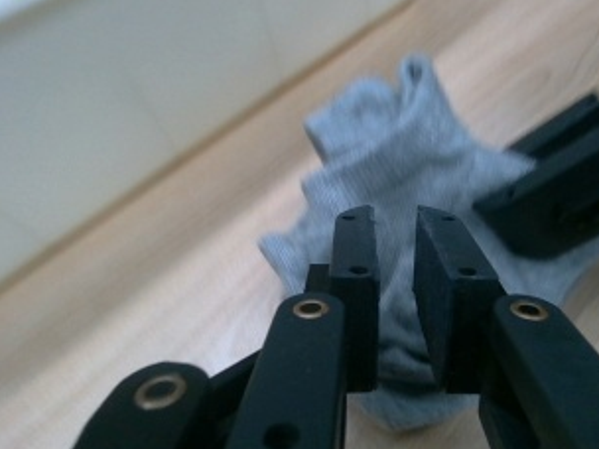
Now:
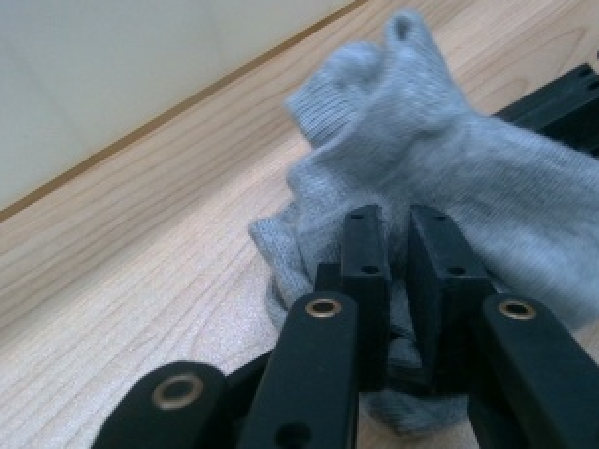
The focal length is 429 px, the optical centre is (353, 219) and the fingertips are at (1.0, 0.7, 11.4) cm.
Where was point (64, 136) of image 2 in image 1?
[158, 141]
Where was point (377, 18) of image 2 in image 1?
[409, 28]
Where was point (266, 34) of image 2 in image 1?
[316, 48]
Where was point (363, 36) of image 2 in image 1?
[397, 47]
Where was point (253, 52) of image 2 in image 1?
[305, 63]
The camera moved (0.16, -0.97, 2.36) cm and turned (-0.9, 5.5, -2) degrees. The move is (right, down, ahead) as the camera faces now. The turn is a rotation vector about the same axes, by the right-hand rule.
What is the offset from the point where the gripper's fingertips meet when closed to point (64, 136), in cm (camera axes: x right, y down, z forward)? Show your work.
Match in image 1: (158, 141)
Lens distortion: too large to triangulate
Depth by eye ~ 13.2 cm
Right of the camera = (x - centre x) * depth / focal length = (64 - 353) * 13.2 / 429 = -8.9 cm
Down from the camera = (y - centre y) * depth / focal length = (136 - 219) * 13.2 / 429 = -2.6 cm
From the fingertips = (right, down, depth) - fingertips = (-8.9, -2.6, 13.2) - (1.0, 0.7, 11.4) = (-9.9, -3.3, 1.8) cm
If I closed now, would that point be between the fingertips? no
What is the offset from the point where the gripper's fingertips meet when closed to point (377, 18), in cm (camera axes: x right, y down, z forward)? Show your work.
Match in image 1: (409, 28)
Lens distortion: small
With the camera's turn undone = (409, 28) rotated by (0.9, -5.5, 2) degrees = (374, 23)
Parallax in y = 23 - 18 = 5 px, too small to triangulate
Depth by eye ~ 19.8 cm
Right of the camera = (x - centre x) * depth / focal length = (377 - 353) * 19.8 / 429 = 1.1 cm
Down from the camera = (y - centre y) * depth / focal length = (18 - 219) * 19.8 / 429 = -9.3 cm
From the fingertips = (right, down, depth) - fingertips = (1.1, -9.3, 19.8) - (1.0, 0.7, 11.4) = (0.1, -10.0, 8.4) cm
If I closed now, would that point be between the fingertips? no
